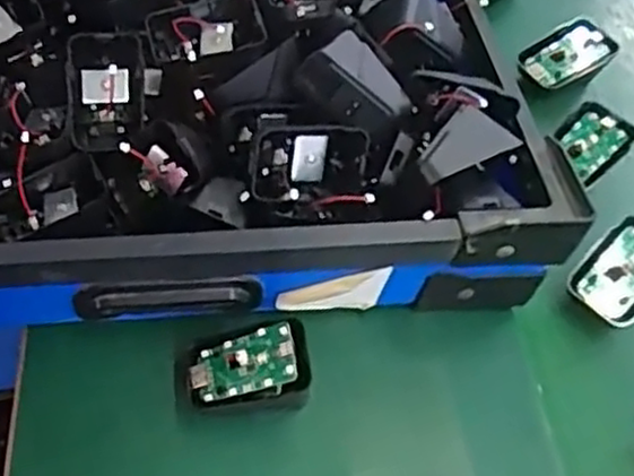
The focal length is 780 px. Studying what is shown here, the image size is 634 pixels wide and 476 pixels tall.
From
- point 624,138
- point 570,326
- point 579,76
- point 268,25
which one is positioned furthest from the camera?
point 579,76

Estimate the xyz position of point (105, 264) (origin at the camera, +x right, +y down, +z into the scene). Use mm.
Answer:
(-113, 14, 405)

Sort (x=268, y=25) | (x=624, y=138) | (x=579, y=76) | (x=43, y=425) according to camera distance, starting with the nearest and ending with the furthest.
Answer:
(x=43, y=425), (x=268, y=25), (x=624, y=138), (x=579, y=76)

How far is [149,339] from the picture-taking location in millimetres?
457

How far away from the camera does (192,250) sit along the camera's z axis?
0.413 m

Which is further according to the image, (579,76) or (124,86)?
(579,76)

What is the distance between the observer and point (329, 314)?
0.482 meters

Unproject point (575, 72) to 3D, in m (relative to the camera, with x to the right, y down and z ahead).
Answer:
(0.197, -0.131, 0.646)

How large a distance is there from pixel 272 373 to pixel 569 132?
0.985ft

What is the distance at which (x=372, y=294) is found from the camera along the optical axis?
473 millimetres

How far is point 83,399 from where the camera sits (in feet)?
1.403

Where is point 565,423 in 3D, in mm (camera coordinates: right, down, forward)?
(138, 104, 493)

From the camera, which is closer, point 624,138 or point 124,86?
point 124,86

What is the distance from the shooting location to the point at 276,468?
0.427 metres

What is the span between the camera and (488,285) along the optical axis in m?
0.485

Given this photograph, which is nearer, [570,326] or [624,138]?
[570,326]

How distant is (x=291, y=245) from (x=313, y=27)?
0.159 metres

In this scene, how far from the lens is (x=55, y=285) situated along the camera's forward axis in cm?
41.4

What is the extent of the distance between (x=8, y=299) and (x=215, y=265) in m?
0.118

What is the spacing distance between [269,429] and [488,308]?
0.531 feet

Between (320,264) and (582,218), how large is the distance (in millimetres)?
138

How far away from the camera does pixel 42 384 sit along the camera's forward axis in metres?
0.429

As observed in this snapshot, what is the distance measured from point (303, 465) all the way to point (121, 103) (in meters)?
0.228
